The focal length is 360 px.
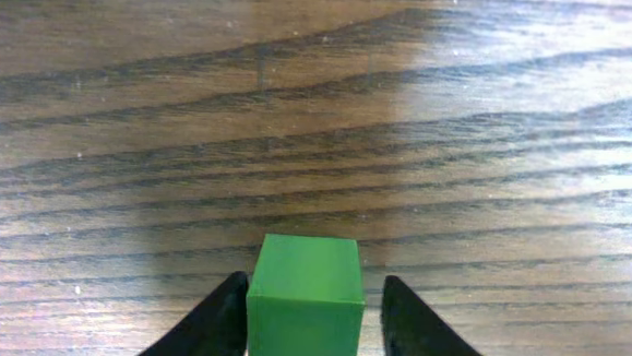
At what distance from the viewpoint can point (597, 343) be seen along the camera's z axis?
0.113 metres

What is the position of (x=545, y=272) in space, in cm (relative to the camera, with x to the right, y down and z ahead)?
(6.7, 2.8, 10.4)

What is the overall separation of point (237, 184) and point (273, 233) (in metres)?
0.017

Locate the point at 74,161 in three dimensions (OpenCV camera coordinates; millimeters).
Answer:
(-64, -4, 94)

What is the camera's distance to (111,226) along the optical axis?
0.101 metres

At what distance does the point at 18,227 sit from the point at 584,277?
6.52 inches

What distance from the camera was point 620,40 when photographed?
0.265ft

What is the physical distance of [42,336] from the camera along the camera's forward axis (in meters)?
0.117

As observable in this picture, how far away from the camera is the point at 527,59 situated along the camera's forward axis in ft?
0.272

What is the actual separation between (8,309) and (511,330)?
161 mm

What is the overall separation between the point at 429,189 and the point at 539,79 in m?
0.036

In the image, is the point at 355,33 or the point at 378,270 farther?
the point at 378,270

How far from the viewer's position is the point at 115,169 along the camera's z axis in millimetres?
95

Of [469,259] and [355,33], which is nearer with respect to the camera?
[355,33]

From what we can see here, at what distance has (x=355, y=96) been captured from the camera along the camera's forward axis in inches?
3.41

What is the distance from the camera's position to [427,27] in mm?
81

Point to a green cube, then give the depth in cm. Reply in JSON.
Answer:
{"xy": [306, 294], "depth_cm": 7.8}
